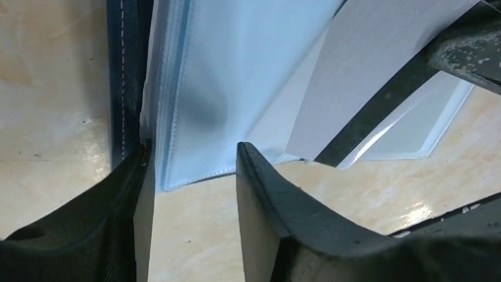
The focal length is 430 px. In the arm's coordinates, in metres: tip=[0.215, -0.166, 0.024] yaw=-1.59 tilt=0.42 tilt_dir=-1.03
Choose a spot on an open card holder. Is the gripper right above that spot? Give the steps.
Open card holder: at (118, 58)
Going straight down, the gripper lands at: (190, 144)
Error right in the image ~ -0.021 m
Error up in the image ~ 0.038 m
Image right, in the arm's axes = (cos(yaw), sin(yaw)) = (cos(-1.59), sin(-1.59)) = (-0.019, -1.000)
Image up, in the arm's axes = (-sin(yaw), cos(yaw)) = (1.000, -0.019)
Move = error right * image right + error up * image up = -0.021 * (-0.019, -1.000) + 0.038 * (1.000, -0.019) = (0.038, 0.020) m
Target = tip + move = (0.215, -0.166) + (0.038, 0.020) = (0.253, -0.146) m
Length of the move = sqrt(0.038**2 + 0.020**2) = 0.043 m
Lined up (within 0.02 m)? 0.043 >= 0.02, so no
